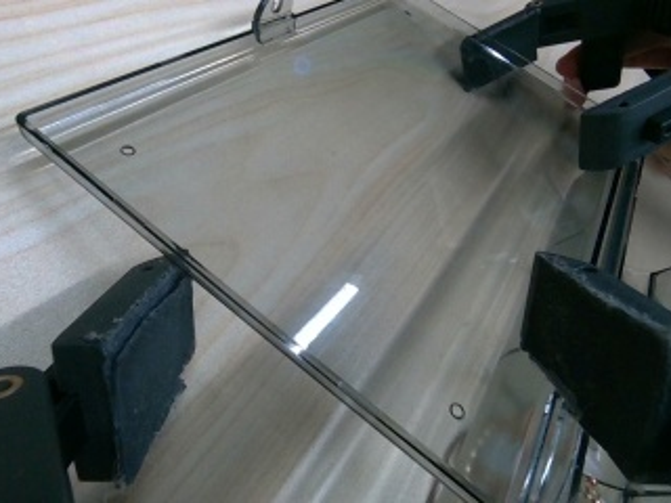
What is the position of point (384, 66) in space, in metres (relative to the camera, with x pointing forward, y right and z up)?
(0.194, 0.021, 0.079)

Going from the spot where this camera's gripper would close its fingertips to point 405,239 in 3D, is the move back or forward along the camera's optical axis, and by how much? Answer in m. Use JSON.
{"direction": "forward", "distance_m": 0.043}

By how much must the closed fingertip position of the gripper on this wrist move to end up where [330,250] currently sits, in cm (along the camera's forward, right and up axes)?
(2.3, -0.7, 0.8)

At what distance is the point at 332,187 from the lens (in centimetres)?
14.8

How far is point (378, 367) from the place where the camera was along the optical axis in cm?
12.9

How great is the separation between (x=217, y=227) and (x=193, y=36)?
0.068 meters

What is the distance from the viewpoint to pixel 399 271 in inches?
5.86

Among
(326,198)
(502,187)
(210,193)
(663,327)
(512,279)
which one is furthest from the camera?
(502,187)

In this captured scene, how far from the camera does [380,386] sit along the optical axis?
127 millimetres

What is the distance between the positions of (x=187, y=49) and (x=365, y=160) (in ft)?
0.225

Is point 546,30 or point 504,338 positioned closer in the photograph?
point 504,338

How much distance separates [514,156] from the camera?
8.74 inches

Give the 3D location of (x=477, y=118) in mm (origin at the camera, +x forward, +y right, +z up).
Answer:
(217, 67, 63)

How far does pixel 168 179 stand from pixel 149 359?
0.062m

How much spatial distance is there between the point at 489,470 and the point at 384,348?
4.5 centimetres

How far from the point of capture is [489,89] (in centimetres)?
23.7

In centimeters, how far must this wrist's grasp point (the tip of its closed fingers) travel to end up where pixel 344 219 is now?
3.7

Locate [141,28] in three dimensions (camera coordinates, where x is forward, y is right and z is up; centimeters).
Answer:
(13.4, -5.8, 6.7)

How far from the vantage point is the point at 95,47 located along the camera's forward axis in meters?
0.122

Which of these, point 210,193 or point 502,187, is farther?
point 502,187

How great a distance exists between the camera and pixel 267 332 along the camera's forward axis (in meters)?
0.115

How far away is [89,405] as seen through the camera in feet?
0.191

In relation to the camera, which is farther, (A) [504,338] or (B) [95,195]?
(A) [504,338]

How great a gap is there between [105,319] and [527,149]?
0.724 ft

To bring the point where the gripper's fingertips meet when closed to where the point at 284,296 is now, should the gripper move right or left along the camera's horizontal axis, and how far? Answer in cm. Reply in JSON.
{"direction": "left", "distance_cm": 1.9}

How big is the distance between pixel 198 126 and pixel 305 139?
1.43 inches

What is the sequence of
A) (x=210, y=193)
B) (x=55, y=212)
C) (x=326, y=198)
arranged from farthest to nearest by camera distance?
(x=326, y=198) > (x=210, y=193) > (x=55, y=212)
